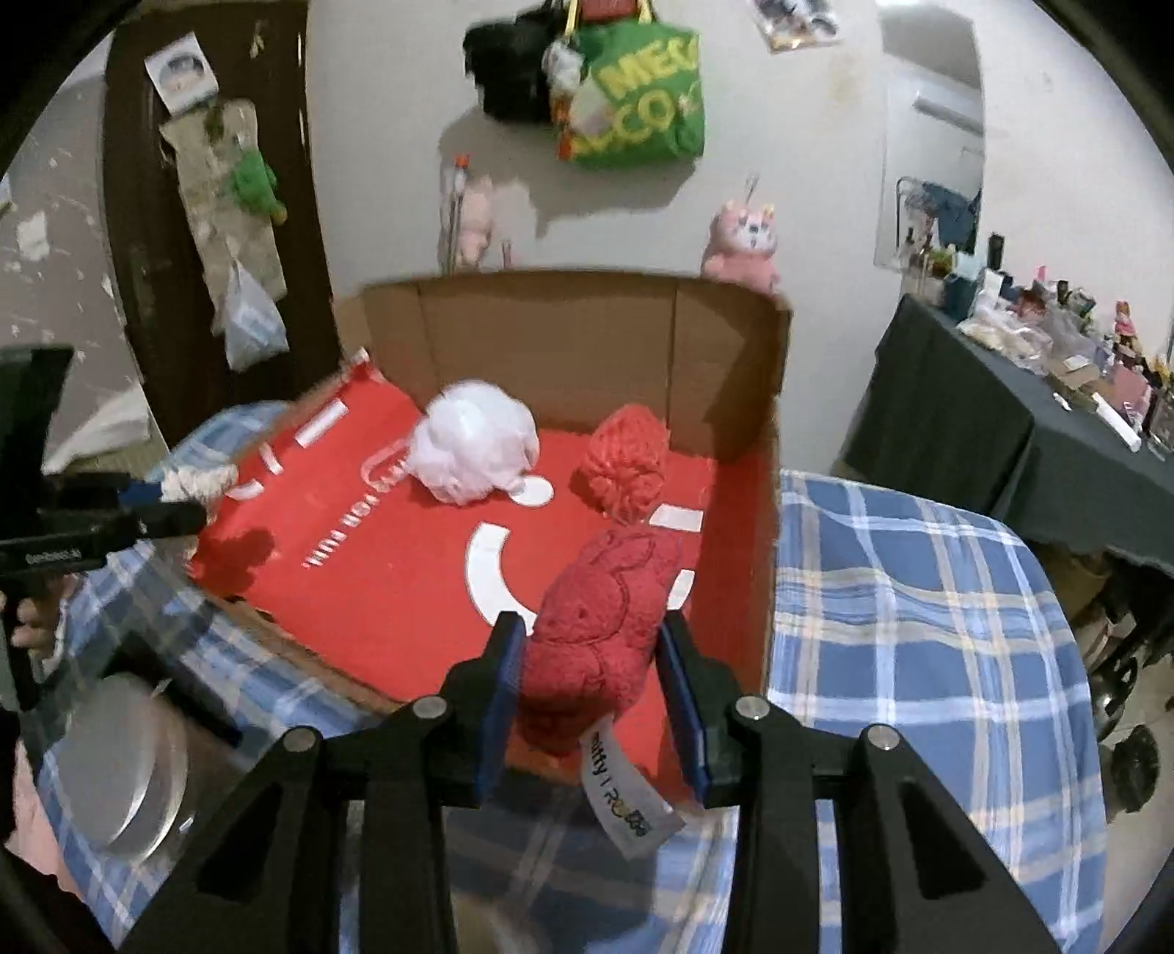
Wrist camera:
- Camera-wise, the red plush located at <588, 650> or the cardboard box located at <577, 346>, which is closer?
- The closer one is the red plush.
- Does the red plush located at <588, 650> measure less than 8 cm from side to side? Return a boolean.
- true
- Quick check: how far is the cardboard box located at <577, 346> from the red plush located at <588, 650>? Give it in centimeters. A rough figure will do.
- It's about 26 cm.
